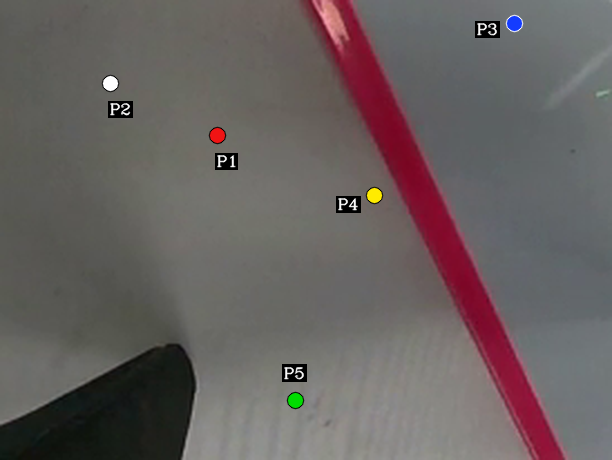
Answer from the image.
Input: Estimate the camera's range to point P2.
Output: about 0.139 m
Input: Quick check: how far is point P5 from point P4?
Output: about 0.041 m
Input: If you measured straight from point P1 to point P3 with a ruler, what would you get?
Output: about 0.050 m
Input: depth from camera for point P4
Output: about 0.147 m
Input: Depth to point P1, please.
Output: about 0.143 m
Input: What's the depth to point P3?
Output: about 0.138 m
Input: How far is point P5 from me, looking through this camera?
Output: about 0.161 m
